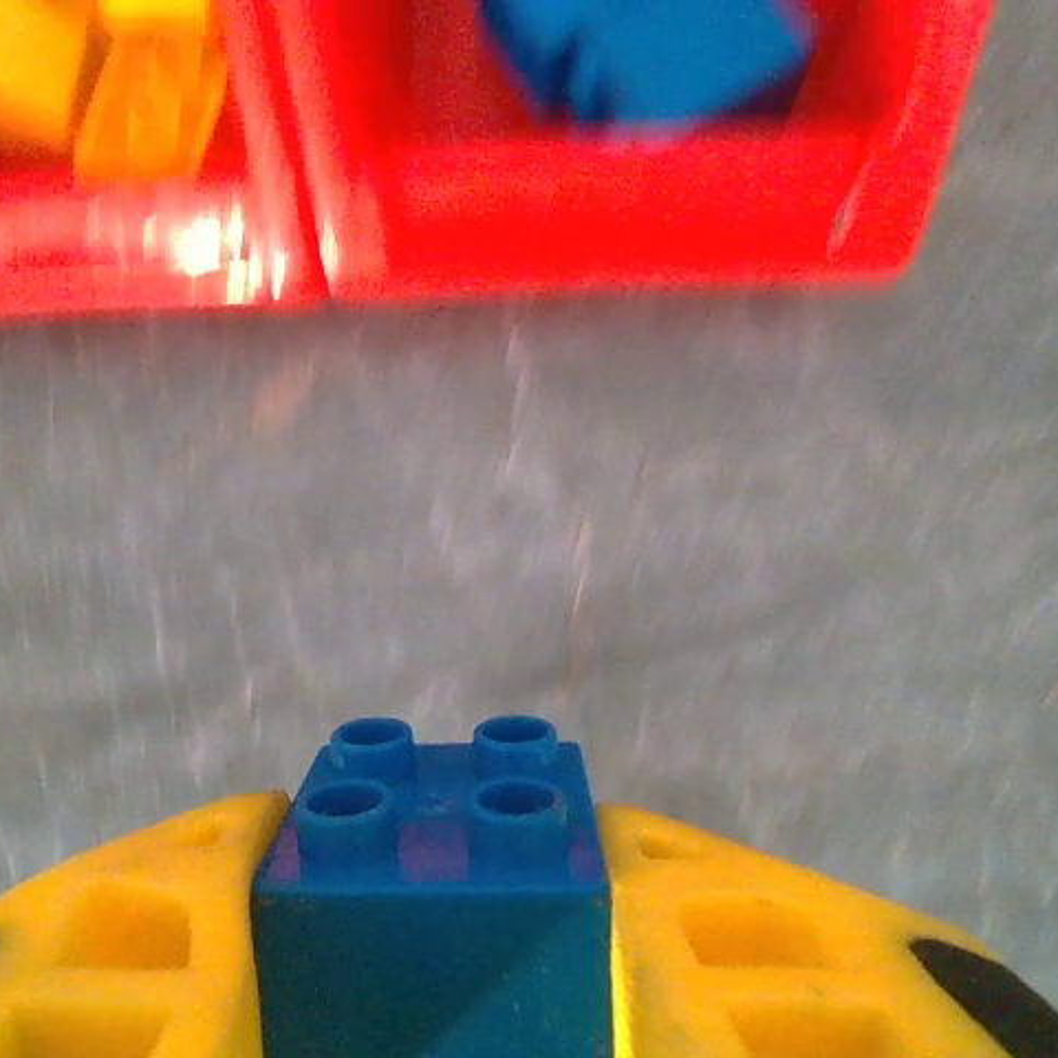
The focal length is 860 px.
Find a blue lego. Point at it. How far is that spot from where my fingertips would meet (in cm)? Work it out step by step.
Where the fingertips would meet: at (451, 845), depth ≈ 9.3 cm
Blue lego: at (430, 887), depth ≈ 7.2 cm
Forward = object depth - fingertip depth = 7.2 - 9.3 = -2.1 cm
Right of the fingertips ≈ -0.2 cm
Down from the fingertips ≈ -0.5 cm
Total distance = sqrt(forward^2 + right^2 + down^2) = sqrt((-2.1)^2 + (-0.2)^2 + (-0.5)^2) = 2.2 cm
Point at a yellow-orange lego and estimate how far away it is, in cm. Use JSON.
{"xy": [157, 100], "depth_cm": 20.4}
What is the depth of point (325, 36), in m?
0.154
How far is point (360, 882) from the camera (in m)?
0.073
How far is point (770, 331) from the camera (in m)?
0.202
